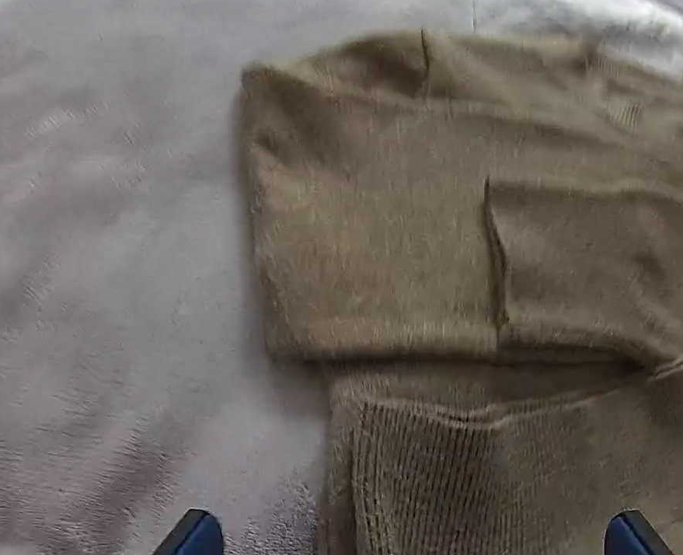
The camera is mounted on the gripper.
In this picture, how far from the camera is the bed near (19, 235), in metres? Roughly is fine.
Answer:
approx. 0.18 m
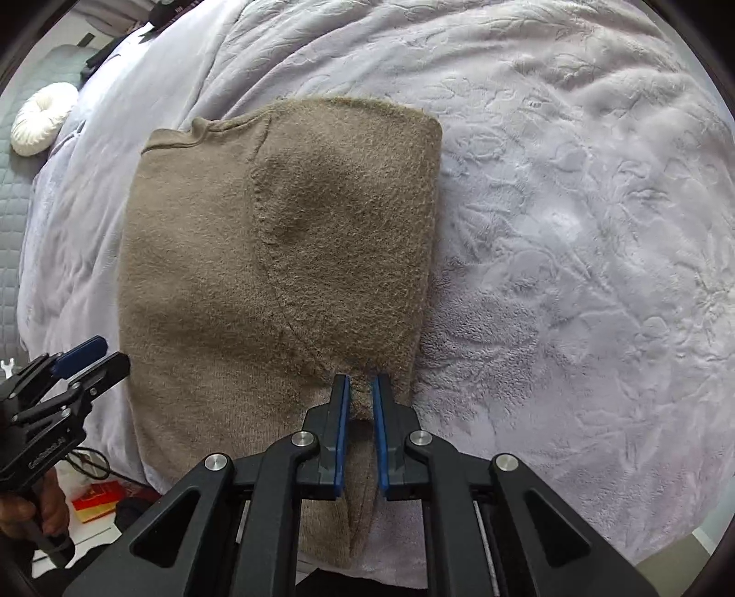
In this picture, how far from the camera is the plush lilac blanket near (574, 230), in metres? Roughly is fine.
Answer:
approx. 0.11 m
